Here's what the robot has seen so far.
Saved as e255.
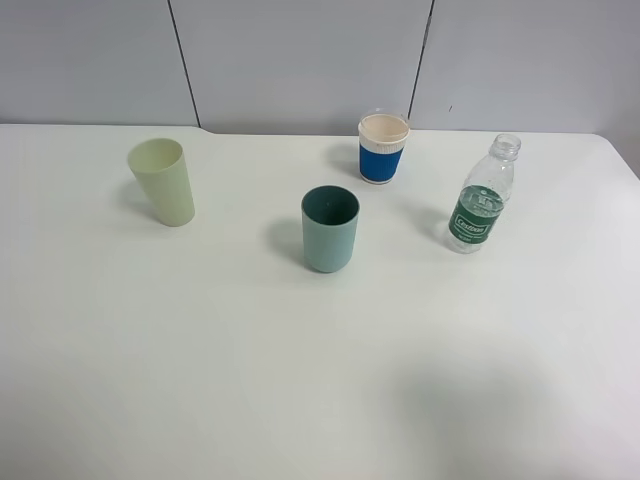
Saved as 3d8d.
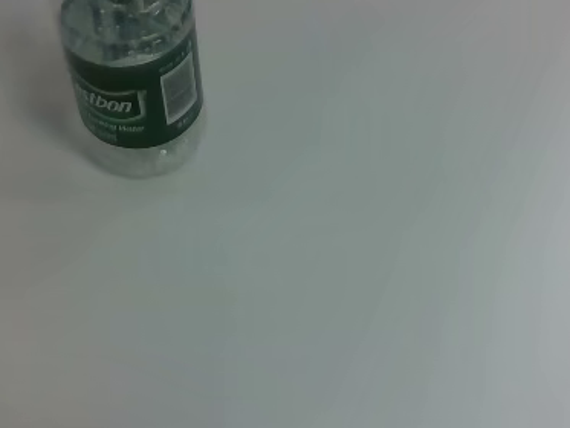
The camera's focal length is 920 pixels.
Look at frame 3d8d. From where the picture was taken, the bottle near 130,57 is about 38 centimetres away.
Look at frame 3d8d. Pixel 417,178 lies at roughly 45 centimetres from the camera.
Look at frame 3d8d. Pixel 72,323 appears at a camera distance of 40 centimetres.
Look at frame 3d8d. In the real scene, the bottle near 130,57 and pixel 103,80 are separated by 2 centimetres, point to point.
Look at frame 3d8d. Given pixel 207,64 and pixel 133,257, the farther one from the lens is pixel 207,64.
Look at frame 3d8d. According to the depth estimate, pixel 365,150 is 46 centimetres from the camera.
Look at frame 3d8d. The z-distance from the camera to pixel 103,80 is 39 centimetres.
